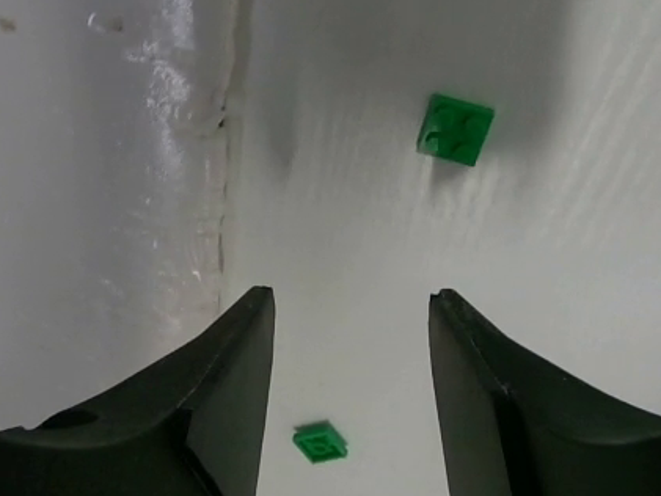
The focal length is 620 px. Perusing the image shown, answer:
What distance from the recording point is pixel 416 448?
0.238 metres

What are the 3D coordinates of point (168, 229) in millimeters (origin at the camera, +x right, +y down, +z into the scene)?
(-47, -6, 184)

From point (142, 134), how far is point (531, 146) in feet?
0.335

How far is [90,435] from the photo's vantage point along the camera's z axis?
66mm

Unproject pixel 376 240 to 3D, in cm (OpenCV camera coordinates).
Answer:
(1.3, -0.2, 18.1)

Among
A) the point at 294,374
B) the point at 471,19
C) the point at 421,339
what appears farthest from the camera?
the point at 294,374

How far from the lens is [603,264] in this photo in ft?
0.563

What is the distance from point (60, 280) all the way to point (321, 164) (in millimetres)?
98

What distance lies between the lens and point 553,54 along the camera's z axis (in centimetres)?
13.8

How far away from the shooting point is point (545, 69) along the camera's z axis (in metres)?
0.141

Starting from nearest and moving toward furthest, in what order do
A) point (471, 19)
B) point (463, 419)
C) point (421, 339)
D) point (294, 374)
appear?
point (463, 419), point (471, 19), point (421, 339), point (294, 374)

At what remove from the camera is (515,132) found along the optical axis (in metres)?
0.152

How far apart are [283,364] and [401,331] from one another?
46 millimetres

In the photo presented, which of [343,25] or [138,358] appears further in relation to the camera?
[138,358]

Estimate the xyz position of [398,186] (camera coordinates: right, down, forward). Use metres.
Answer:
(0.019, -0.017, 0.168)

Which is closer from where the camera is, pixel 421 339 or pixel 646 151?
pixel 646 151

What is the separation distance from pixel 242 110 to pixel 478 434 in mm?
105

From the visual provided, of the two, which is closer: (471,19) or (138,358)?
(471,19)

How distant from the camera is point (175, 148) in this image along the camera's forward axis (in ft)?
0.547

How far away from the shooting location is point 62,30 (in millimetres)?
152

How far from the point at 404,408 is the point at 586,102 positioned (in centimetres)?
12.8

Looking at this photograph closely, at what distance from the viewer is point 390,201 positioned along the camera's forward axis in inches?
6.75

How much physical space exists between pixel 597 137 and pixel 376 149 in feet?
0.183
